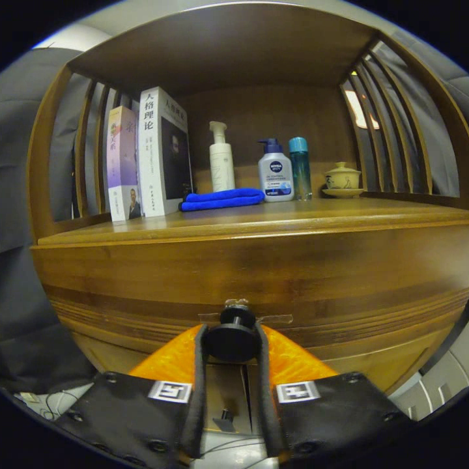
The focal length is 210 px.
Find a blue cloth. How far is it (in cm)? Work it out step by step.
Location: (253, 199)
Edge pixels: (180, 203), (265, 194)
Apparent size = √((265 - 180)² + (203 - 194)²) = 85 px
Real size ≈ 13.6 cm
Depth = focal length × real size / apparent size = 210 × 13.6 / 85 = 33.6 cm
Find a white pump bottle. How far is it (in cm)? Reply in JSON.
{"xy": [221, 148], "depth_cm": 36.1}
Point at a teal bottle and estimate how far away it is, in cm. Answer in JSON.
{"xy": [299, 154], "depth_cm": 35.3}
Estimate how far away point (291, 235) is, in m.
0.143
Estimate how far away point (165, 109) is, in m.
0.286
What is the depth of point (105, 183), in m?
0.325
